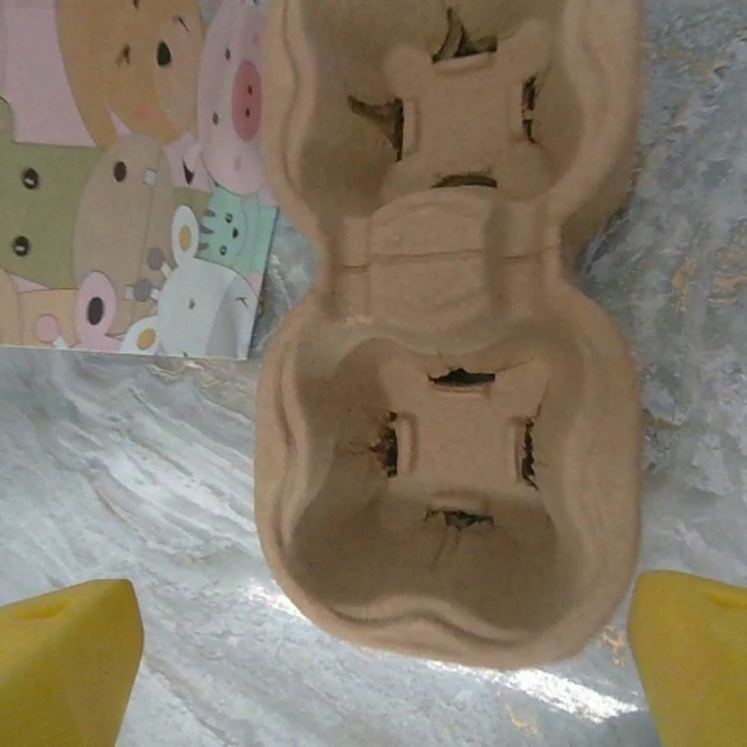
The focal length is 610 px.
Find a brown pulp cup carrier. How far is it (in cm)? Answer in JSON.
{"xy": [450, 444], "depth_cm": 20.1}
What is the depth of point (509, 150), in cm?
19.8
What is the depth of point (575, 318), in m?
0.15
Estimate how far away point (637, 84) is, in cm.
14.8
